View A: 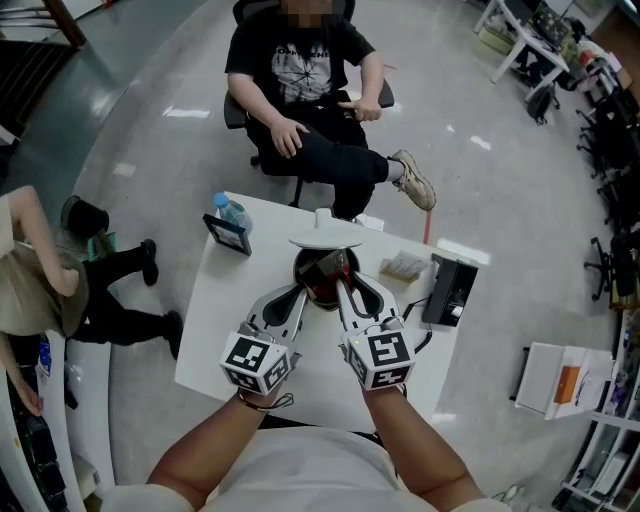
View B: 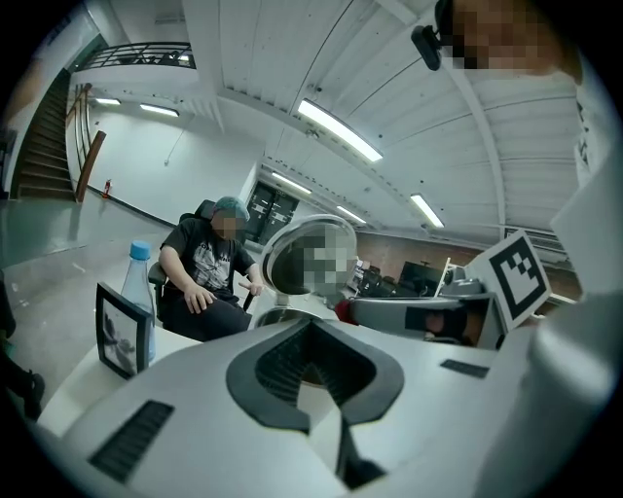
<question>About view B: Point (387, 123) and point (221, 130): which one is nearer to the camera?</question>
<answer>point (387, 123)</answer>
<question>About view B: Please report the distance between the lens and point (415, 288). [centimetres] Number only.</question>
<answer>322</answer>
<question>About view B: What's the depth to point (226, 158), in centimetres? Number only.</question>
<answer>267</answer>
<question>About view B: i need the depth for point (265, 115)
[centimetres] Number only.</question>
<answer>175</answer>
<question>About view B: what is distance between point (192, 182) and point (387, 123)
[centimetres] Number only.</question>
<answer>367</answer>
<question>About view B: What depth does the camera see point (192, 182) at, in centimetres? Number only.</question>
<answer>249</answer>
